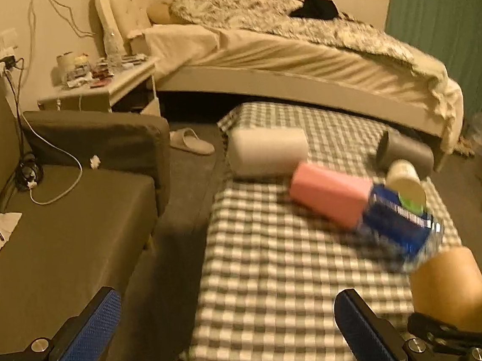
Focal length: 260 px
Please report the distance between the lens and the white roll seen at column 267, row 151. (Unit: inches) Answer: 12.9 in.
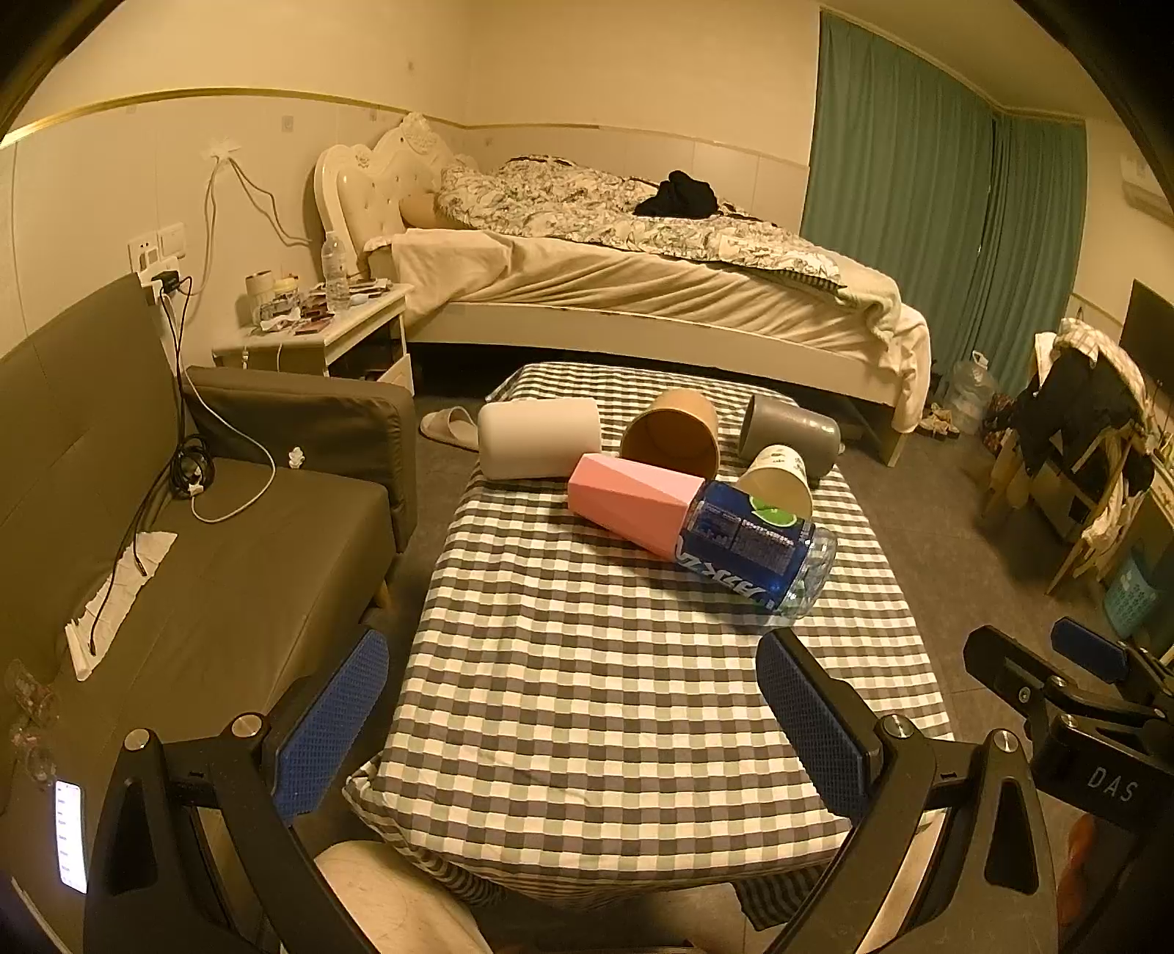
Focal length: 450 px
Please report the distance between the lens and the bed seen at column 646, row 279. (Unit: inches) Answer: 46.7 in.
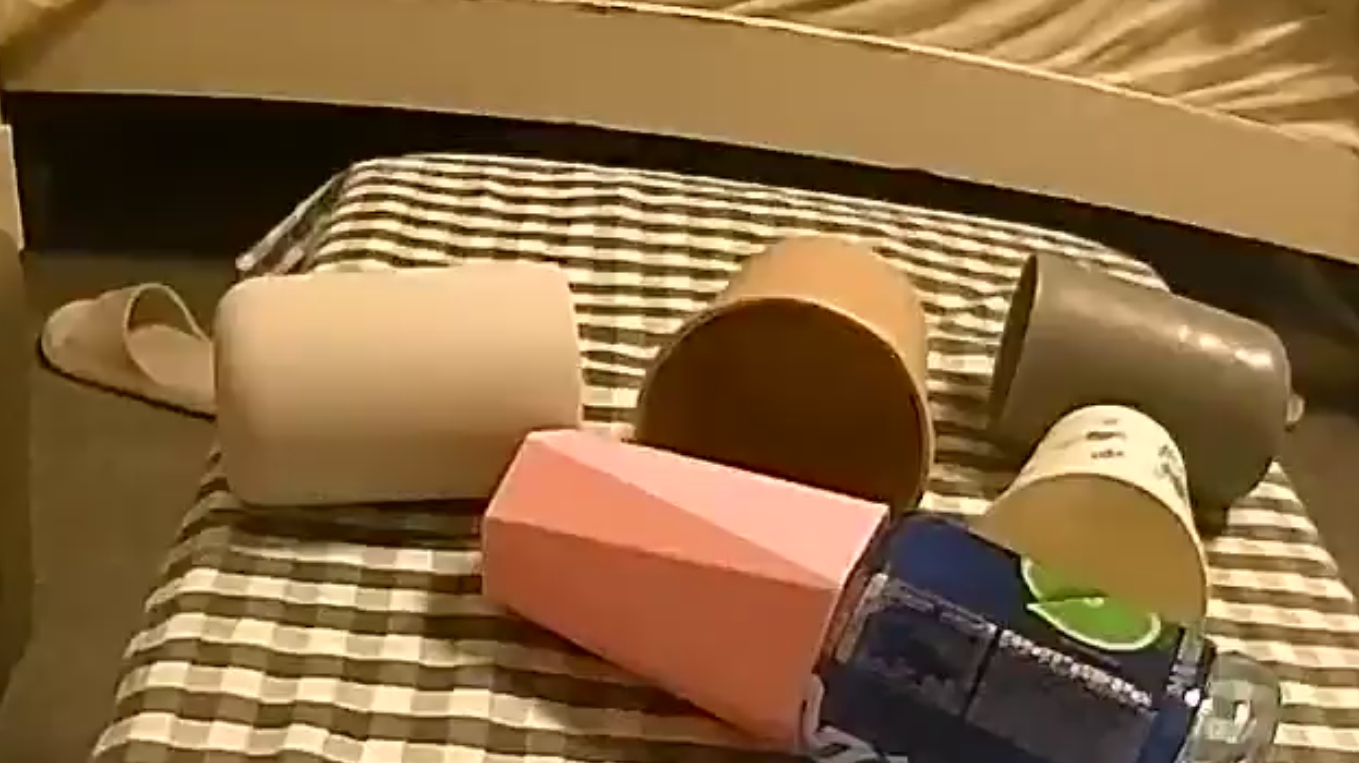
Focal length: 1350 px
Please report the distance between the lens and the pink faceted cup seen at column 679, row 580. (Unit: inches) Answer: 12.7 in.
